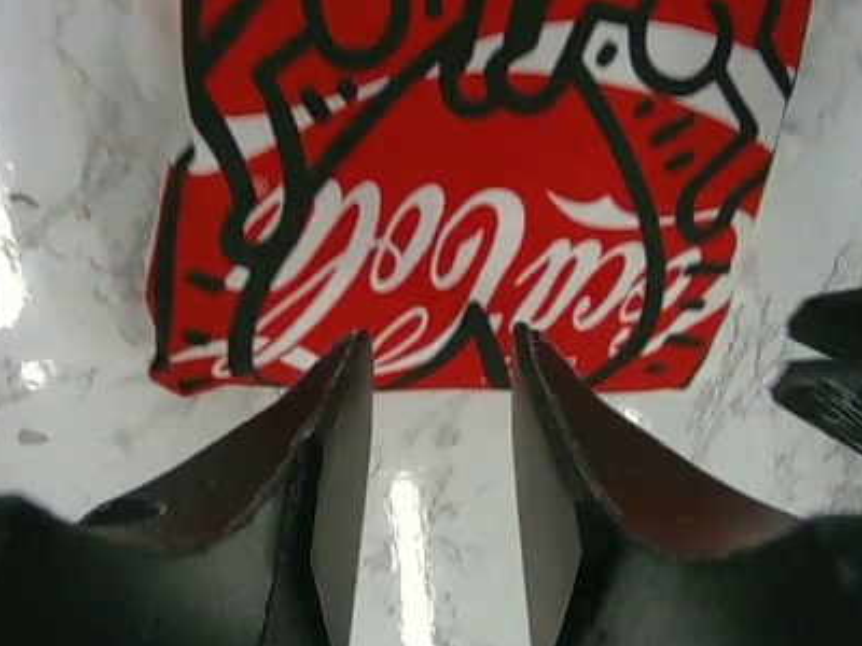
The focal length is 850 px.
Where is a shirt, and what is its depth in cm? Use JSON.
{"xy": [479, 173], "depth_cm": 29.0}
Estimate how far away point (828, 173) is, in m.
0.399
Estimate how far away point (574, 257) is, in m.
0.315
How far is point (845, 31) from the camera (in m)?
0.372
